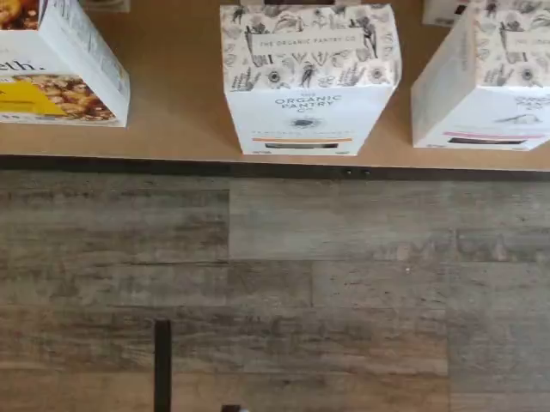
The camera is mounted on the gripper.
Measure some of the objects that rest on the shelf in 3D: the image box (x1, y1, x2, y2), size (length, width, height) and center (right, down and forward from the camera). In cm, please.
- white patterned cardboard box: [221, 4, 401, 155]; [12.1, 6.6, 19.1]; [2.5, -9.4, 45.0] cm

